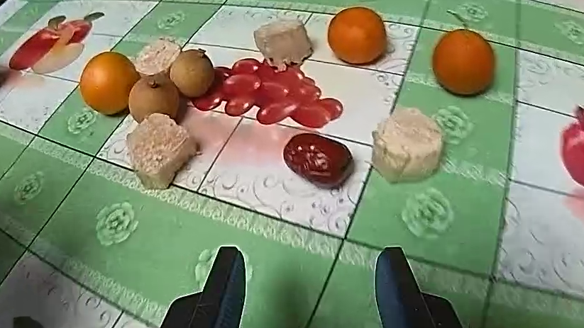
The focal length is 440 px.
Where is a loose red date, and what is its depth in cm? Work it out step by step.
Location: (318, 159)
Edge pixels: (286, 143), (350, 175)
Apparent size = √((350 - 286)² + (175 - 143)²) = 72 px
Real size ≈ 2.9 cm
Depth = focal length × real size / apparent size = 440 × 2.9 / 72 = 17.7 cm
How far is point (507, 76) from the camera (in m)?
0.209
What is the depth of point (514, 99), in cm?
19.8
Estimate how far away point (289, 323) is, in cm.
14.4
